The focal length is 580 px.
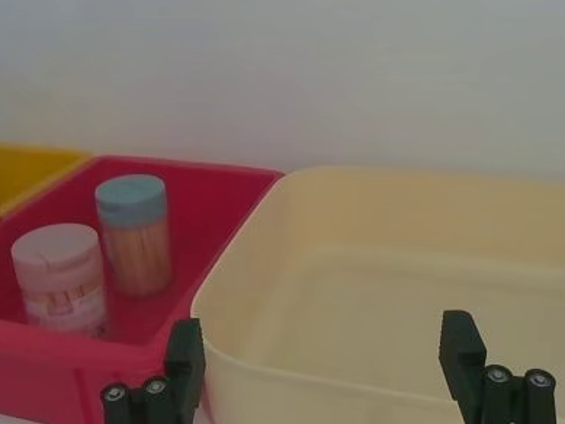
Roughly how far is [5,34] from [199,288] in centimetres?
39.9

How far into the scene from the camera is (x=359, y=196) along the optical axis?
47.9cm

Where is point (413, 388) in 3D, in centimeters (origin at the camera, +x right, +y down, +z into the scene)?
(8.0, 10.8, 35.1)

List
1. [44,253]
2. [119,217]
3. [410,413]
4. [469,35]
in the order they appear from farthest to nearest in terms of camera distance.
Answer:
1. [469,35]
2. [119,217]
3. [44,253]
4. [410,413]

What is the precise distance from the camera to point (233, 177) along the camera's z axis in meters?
0.480

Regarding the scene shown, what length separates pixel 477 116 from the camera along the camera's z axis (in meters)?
0.474

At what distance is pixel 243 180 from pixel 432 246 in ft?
0.548

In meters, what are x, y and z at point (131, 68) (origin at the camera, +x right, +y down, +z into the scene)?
(-0.141, -0.134, 0.538)

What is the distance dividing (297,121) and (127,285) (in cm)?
20.7

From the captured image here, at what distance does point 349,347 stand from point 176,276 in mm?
153

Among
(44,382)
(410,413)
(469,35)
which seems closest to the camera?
(410,413)

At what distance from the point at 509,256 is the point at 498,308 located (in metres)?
0.062

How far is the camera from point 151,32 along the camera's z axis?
0.517 metres

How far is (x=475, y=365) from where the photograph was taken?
5.91 inches

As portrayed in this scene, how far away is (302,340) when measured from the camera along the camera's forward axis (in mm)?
392

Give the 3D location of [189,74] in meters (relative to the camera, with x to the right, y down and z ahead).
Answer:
(-0.085, -0.126, 0.525)

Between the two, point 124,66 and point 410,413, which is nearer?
point 410,413

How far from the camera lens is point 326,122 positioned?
20.09 inches

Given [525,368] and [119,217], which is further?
[119,217]

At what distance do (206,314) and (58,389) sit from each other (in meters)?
0.086

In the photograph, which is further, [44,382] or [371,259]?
[371,259]

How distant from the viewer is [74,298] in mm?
341

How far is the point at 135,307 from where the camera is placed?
423 mm
